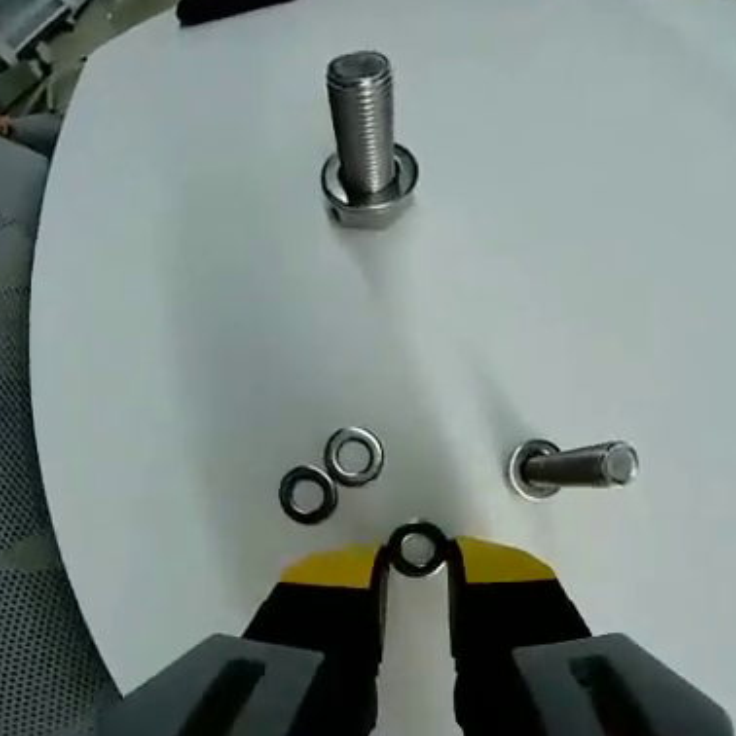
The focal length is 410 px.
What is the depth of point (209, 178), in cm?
16.6
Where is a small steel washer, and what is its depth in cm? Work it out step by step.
Pixel: (349, 437)
Endpoints: (324, 456), (382, 456)
Span in the image = 382 - 324 = 58 px
Physical span ≈ 1.9 cm
Depth = focal length × physical span / span in the image = 410 × 1.9 / 58 = 13.4 cm
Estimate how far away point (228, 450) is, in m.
0.132
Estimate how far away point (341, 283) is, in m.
0.148
